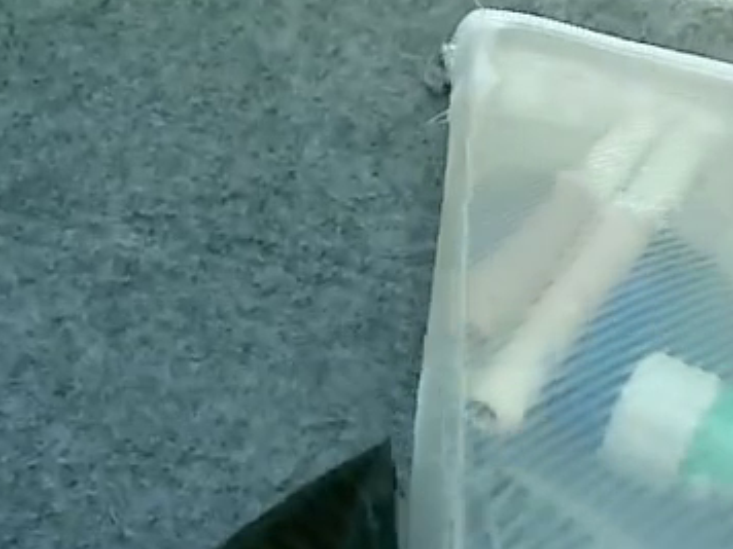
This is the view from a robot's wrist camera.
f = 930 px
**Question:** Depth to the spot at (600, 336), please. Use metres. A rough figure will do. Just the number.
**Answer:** 0.23

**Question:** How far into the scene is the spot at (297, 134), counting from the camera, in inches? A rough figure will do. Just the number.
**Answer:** 10

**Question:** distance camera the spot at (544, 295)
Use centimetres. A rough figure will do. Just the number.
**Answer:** 23

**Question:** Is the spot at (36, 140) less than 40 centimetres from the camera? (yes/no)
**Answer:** yes

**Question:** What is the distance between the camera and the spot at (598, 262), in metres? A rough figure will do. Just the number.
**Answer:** 0.24

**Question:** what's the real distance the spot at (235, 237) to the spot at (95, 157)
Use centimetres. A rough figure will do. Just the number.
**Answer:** 4

